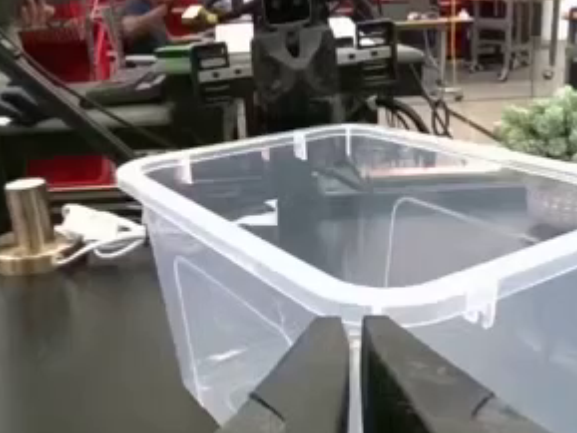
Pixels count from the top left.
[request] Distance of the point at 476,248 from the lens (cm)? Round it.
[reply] Around 38 cm
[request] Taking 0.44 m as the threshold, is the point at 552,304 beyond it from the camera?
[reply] No
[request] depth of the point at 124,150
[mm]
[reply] Around 762 mm
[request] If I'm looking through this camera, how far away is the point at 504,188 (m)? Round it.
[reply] Around 0.36 m
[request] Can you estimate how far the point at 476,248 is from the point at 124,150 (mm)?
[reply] Around 493 mm
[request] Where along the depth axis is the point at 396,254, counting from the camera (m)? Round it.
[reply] Around 0.45 m
